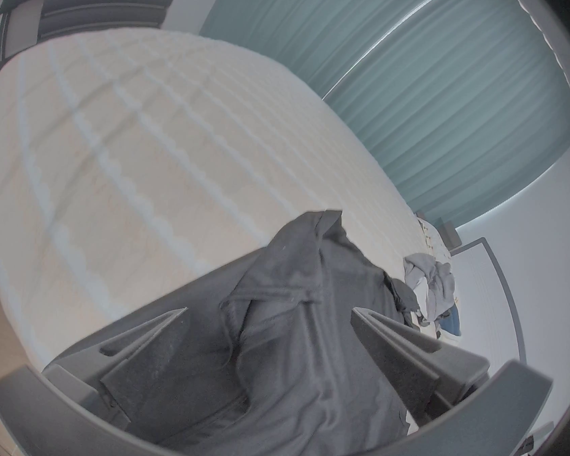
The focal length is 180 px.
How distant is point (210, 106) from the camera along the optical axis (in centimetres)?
25.3

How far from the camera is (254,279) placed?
6.35 inches

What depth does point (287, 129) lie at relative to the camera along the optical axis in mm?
389

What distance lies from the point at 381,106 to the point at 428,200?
0.928m

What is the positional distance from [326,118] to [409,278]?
28.92 inches

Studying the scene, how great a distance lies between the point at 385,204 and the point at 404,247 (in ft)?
0.610

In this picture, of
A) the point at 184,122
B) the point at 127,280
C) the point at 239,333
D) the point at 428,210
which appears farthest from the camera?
the point at 428,210

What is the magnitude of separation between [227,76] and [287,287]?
508mm

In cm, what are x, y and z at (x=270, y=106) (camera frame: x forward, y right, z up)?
(40.0, -3.4, 31.7)

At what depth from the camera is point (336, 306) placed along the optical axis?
229 millimetres

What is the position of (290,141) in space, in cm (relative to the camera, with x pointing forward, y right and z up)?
(36.8, 1.5, 19.3)

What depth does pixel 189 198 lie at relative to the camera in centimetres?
16.8

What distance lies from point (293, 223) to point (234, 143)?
157 mm

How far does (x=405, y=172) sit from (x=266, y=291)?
1665 millimetres

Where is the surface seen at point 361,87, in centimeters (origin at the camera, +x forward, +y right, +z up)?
(109.0, 62.0, 109.2)

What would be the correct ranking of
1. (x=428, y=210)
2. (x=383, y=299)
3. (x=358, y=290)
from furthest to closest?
(x=428, y=210)
(x=383, y=299)
(x=358, y=290)

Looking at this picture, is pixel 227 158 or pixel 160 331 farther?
pixel 227 158

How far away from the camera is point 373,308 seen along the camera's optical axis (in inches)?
11.39

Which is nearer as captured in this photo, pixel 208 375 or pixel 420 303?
pixel 208 375

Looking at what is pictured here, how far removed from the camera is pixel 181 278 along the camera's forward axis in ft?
0.435

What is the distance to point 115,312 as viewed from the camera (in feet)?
0.287

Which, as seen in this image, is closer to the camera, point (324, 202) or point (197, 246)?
point (197, 246)

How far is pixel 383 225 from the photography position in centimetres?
52.6
